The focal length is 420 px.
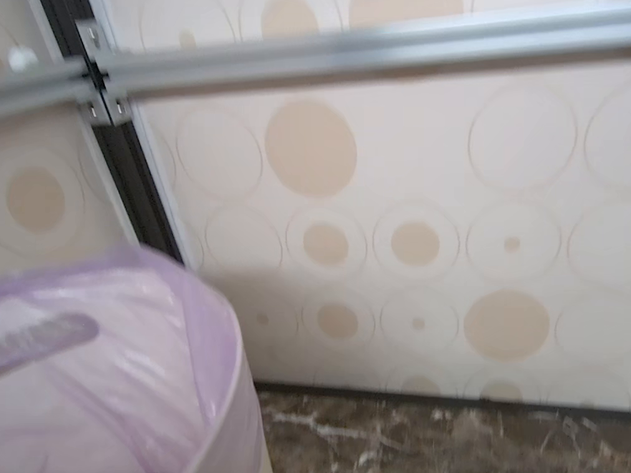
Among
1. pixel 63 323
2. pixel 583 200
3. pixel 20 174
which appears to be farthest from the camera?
pixel 20 174

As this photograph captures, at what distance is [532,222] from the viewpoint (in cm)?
43.3

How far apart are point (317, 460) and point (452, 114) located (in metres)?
0.406

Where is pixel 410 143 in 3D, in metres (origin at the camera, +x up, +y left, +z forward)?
(0.092, -0.103, 0.438)

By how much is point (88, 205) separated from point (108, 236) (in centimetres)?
4.1

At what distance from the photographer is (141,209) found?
0.550 metres

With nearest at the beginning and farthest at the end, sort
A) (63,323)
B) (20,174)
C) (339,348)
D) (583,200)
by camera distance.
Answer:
1. (63,323)
2. (583,200)
3. (20,174)
4. (339,348)

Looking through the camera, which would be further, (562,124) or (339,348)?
(339,348)

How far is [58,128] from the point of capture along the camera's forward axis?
479 millimetres

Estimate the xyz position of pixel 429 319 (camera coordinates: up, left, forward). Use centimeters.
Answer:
(-10.2, -15.3, 52.9)

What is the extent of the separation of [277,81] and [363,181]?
0.132m

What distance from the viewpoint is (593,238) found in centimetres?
41.9

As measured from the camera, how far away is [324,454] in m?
0.508

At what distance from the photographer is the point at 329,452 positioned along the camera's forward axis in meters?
0.509

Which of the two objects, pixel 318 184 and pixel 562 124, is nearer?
pixel 562 124

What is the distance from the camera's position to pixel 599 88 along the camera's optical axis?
1.172 feet

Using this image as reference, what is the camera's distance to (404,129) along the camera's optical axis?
43.3 cm

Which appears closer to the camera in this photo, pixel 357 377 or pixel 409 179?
pixel 409 179

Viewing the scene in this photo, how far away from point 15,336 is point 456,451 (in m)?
0.442

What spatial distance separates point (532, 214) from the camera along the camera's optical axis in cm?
42.9

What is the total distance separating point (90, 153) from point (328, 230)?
0.900 ft

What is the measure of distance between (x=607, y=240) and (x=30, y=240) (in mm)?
588

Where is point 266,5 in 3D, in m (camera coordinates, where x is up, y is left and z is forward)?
(0.204, 0.042, 0.423)
